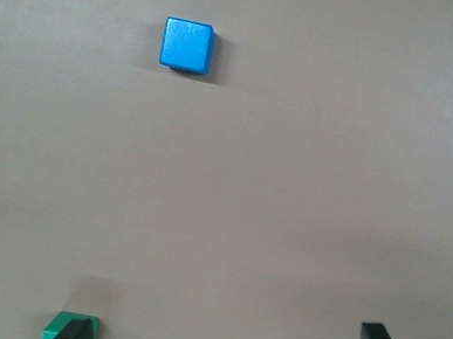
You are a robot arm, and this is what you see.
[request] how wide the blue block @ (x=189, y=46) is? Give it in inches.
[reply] About 2.2 inches
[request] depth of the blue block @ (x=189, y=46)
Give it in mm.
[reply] About 487 millimetres
